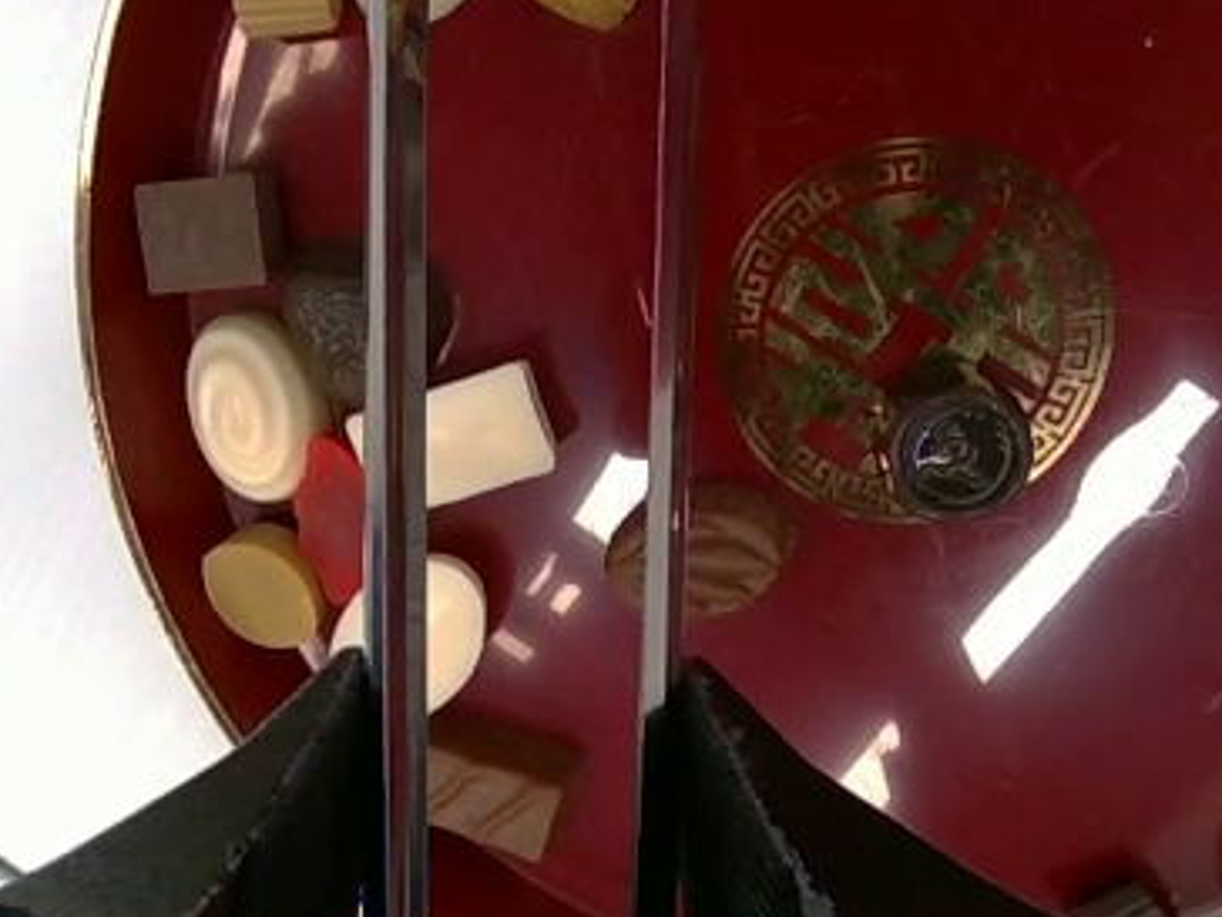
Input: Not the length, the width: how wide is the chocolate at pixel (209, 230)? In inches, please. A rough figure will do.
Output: approximately 1 in
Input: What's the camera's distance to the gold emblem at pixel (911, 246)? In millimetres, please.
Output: approximately 233 mm
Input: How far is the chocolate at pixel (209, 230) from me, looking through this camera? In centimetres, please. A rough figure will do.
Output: approximately 24 cm
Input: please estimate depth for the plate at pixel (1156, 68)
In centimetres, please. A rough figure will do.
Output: approximately 22 cm
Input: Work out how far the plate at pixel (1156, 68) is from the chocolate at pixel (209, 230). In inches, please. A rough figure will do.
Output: approximately 7 in
